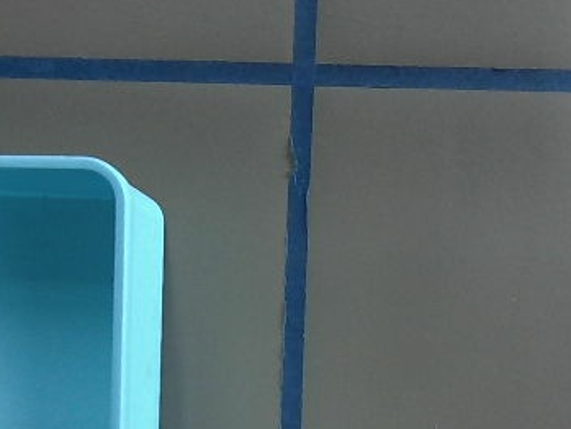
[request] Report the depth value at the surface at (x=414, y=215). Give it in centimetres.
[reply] 35.6
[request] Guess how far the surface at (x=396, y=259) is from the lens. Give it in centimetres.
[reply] 35.6
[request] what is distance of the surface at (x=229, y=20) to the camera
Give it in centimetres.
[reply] 36.2
